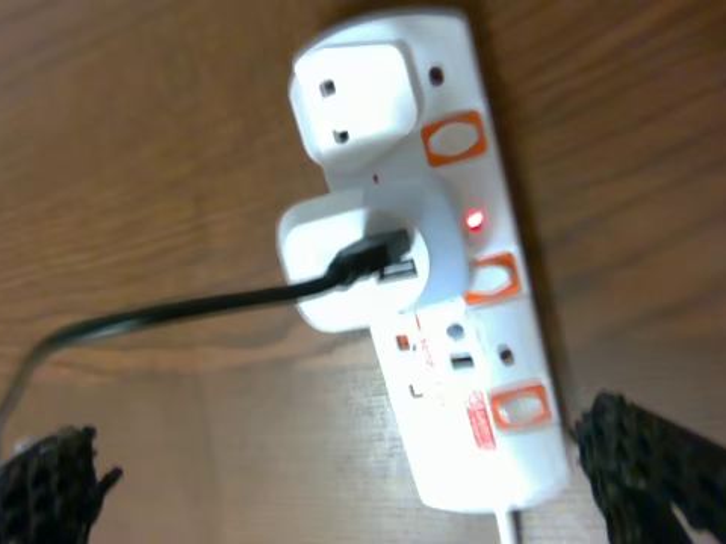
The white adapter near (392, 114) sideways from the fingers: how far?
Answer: Roughly 2.6 cm right for the white adapter near (392, 114).
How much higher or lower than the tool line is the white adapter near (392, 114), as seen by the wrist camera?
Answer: That's 4.9 cm up, gripper frame.
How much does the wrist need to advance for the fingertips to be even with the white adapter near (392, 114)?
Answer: Still 11.5 cm.
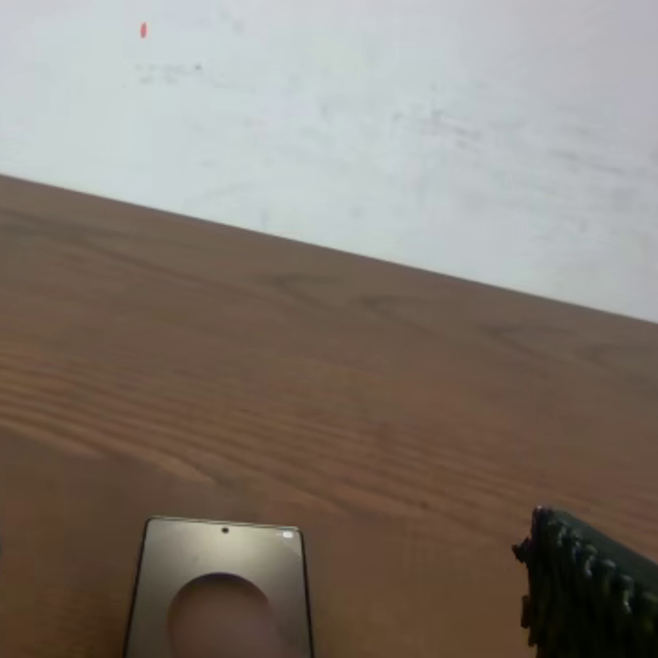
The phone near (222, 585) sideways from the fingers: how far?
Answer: Roughly 2.3 cm left for the phone near (222, 585).
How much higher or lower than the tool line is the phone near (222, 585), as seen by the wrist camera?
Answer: That's 15.2 cm down, gripper frame.
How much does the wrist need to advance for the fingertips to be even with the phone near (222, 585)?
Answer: Still 12.1 cm.
